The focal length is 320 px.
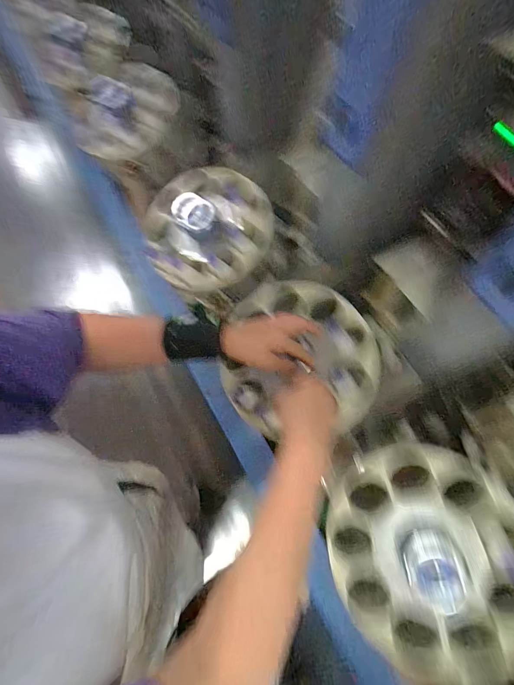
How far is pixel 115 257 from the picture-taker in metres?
1.66

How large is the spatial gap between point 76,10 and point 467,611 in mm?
1443

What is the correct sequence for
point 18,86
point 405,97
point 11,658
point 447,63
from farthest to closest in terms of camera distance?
point 18,86 > point 405,97 > point 447,63 > point 11,658

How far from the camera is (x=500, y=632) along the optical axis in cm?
37.8

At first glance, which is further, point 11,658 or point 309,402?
point 309,402

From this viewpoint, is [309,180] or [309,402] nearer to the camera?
[309,402]

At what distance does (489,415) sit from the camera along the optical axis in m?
0.58

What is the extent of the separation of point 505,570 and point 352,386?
0.29 m

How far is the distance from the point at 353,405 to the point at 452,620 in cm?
28.3

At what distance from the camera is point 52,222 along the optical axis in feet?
5.58

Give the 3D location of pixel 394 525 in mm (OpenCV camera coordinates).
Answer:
(187, 250, 430)

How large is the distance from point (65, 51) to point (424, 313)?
3.812ft

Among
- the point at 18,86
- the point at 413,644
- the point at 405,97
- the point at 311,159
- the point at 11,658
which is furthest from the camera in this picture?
the point at 18,86

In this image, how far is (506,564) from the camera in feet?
1.30

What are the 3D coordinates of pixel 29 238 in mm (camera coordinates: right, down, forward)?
(-1249, -569, 1732)

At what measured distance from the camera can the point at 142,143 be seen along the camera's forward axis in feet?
2.50

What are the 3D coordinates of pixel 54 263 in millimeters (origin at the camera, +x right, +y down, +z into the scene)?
(-1143, -449, 1781)

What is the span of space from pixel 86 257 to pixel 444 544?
6.317ft

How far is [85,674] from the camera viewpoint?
0.662 feet

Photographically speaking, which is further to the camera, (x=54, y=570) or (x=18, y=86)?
(x=18, y=86)

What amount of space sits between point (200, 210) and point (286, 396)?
37.5cm

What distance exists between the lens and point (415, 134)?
563 mm

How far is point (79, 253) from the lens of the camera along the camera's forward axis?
1.74 metres
